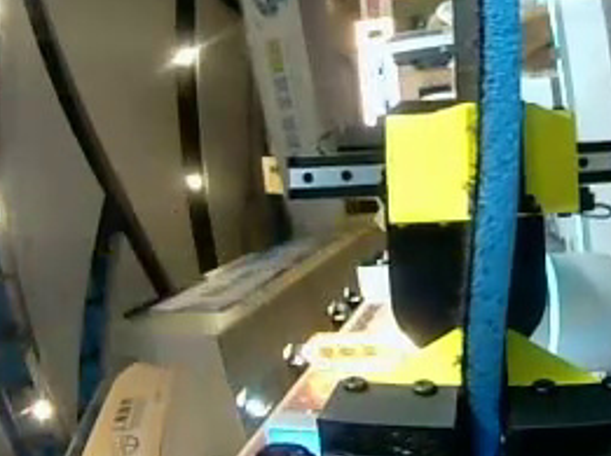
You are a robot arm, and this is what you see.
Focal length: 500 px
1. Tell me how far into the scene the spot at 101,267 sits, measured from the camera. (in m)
6.815m
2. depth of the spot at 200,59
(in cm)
801.8cm
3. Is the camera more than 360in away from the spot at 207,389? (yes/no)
No
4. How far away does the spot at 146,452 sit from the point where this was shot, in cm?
548.7cm
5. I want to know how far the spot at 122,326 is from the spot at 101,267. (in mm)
856mm
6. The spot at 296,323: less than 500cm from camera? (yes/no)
No
